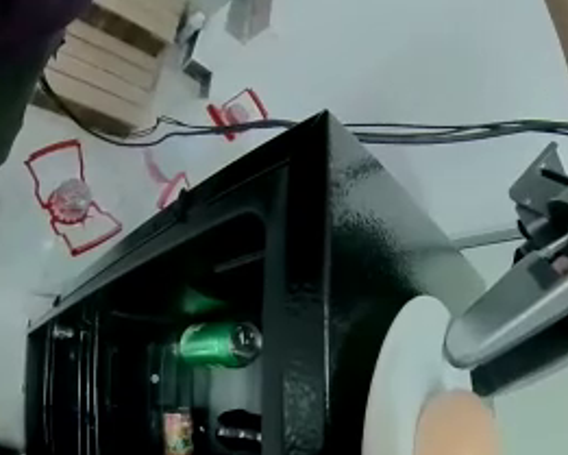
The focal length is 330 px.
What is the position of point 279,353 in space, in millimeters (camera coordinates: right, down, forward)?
(-3, 48, 120)

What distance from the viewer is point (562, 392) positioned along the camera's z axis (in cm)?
47.3

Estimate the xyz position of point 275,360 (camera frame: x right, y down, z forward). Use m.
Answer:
(-0.004, 0.051, 0.120)

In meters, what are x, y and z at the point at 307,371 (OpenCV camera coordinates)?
(0.008, 0.052, 0.111)

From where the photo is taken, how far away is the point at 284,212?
5.67 inches

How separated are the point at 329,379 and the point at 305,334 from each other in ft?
0.063

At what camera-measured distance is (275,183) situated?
15.3 cm

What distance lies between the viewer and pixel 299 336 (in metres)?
0.118

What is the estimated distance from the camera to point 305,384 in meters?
0.109

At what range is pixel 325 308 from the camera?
0.116 m

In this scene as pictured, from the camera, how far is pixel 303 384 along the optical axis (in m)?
0.110

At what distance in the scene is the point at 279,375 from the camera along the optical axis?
0.116 meters

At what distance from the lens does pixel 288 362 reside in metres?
0.116
